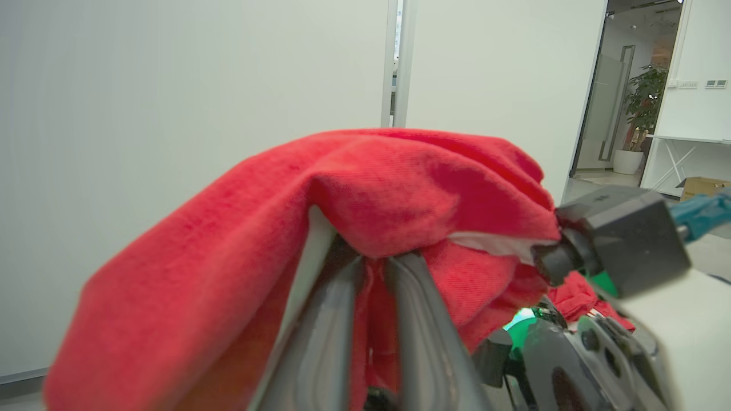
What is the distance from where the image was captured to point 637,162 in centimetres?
383.8

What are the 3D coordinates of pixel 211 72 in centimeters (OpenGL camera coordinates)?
(-33.5, 26.4, -58.9)

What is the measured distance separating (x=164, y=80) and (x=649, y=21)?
5.466 meters

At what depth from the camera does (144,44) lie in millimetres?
523

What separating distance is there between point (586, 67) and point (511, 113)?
17.64 inches

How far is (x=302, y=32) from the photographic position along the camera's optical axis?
649 millimetres

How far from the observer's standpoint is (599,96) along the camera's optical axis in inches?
141.68

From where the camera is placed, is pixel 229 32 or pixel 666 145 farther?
pixel 666 145

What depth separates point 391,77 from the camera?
0.786 meters

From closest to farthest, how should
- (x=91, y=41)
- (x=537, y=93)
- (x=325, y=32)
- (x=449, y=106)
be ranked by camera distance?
1. (x=91, y=41)
2. (x=325, y=32)
3. (x=449, y=106)
4. (x=537, y=93)

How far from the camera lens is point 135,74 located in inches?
20.86

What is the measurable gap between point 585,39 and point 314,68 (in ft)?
3.611

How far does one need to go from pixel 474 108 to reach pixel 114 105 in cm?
96.2

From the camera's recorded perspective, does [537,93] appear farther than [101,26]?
Yes

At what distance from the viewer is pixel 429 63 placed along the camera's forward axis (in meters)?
0.822

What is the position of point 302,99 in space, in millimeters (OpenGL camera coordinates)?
(-160, 239, -692)

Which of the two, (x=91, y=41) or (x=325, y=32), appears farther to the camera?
(x=325, y=32)

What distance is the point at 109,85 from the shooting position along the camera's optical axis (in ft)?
1.694

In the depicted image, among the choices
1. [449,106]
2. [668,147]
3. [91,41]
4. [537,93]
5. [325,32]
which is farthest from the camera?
[668,147]

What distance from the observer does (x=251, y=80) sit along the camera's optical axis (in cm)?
62.9

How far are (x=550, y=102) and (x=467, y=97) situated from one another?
43.1 centimetres

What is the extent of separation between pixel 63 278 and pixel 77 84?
409 millimetres

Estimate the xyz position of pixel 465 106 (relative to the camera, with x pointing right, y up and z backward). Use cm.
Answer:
(32.3, 29.5, -92.0)
